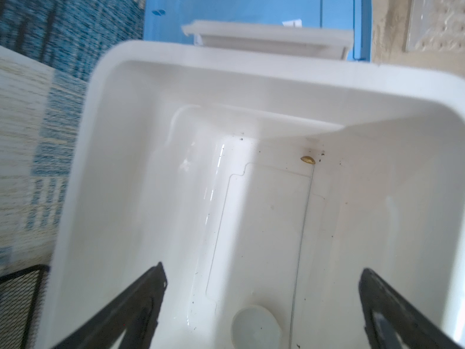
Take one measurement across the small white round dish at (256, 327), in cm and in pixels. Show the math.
True size: about 6.2 cm
Edges: (231, 326), (279, 326)
Size in the image = 279 - 231 = 48 px
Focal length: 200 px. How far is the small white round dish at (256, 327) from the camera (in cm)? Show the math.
Distance from the camera = focal length * true size / size in the image = 200 * 6.2 / 48 = 25.8 cm
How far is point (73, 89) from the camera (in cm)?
27.0
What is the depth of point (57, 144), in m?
0.267
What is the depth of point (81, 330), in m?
0.062
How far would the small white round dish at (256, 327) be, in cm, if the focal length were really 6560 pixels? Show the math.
Distance from the camera = focal length * true size / size in the image = 6560 * 6.2 / 48 = 847.3 cm
